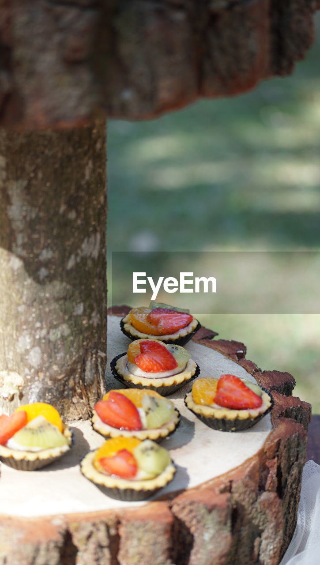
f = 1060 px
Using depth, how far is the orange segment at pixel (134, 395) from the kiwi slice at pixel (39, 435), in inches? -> 3.2 inches
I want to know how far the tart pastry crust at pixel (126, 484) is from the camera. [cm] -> 71.0 centimetres
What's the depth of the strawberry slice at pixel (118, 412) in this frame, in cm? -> 76.4 centimetres
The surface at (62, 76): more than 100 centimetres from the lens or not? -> nope
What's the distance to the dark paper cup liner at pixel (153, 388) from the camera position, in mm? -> 832 millimetres
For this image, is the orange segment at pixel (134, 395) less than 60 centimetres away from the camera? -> nope
